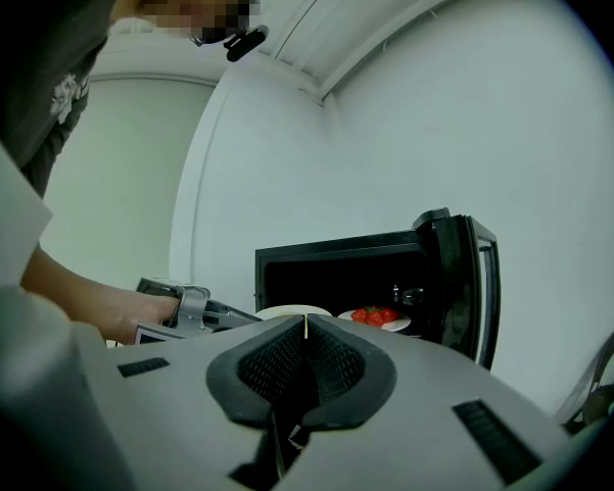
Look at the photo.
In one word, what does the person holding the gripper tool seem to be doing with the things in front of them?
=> Heating
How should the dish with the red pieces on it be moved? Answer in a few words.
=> Grip the rim, keep it level
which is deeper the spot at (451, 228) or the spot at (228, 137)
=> spot at (228, 137)
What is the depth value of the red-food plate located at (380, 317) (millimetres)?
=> 274
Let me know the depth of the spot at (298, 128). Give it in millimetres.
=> 1060
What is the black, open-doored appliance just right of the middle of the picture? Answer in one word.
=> Microwave
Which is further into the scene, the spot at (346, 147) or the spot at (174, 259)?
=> spot at (346, 147)
